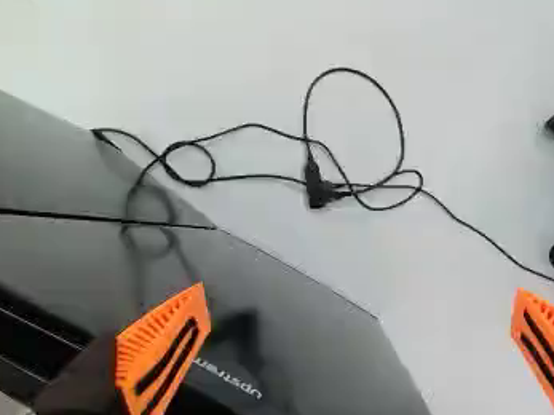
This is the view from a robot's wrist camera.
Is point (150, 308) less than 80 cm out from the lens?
yes
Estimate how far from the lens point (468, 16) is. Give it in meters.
1.019 m
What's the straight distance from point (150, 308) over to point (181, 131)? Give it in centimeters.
83.4 cm
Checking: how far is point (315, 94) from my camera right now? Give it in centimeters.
105.8 cm
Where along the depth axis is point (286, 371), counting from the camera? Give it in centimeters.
32.6 cm
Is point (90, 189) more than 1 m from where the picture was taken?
no
